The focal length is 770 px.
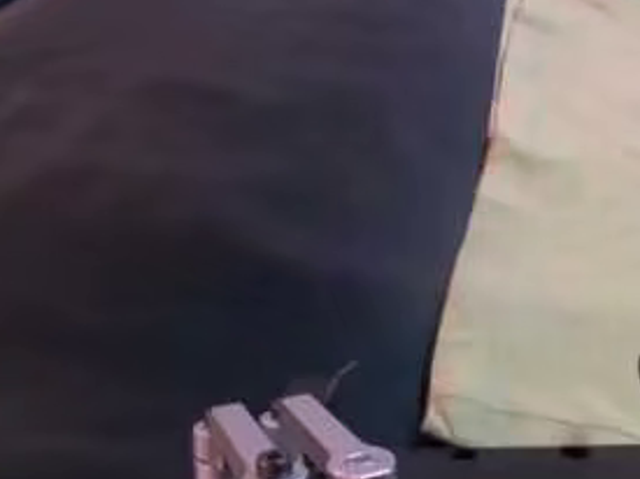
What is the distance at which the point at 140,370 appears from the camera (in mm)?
249

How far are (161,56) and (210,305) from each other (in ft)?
0.59

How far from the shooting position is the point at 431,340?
268mm

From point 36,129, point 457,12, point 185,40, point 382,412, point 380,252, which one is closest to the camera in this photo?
point 382,412

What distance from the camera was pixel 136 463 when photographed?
0.22m

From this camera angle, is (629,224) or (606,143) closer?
(629,224)

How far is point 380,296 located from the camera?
0.28 m

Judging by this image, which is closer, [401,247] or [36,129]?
[401,247]

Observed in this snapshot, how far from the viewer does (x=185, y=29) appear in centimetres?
43.6

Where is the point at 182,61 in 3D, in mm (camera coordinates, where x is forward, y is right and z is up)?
(404, -68, 91)

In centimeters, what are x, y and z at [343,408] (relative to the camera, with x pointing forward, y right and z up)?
(24.3, 0.8, -5.2)

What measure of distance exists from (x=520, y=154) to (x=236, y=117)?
5.40 inches

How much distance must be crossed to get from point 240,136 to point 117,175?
0.06m

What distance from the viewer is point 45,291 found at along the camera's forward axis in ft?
0.89

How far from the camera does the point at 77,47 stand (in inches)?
15.97

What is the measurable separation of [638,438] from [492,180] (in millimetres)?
144

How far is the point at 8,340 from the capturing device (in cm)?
25.4

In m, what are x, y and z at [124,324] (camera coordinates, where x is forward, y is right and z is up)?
(0.264, -0.061, -0.027)

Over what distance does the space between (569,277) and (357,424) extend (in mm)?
112

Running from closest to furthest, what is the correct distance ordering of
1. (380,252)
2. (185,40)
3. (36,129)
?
(380,252)
(36,129)
(185,40)

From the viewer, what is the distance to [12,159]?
1.072 ft

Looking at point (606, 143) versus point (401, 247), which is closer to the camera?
point (401, 247)

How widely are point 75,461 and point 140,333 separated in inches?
1.90
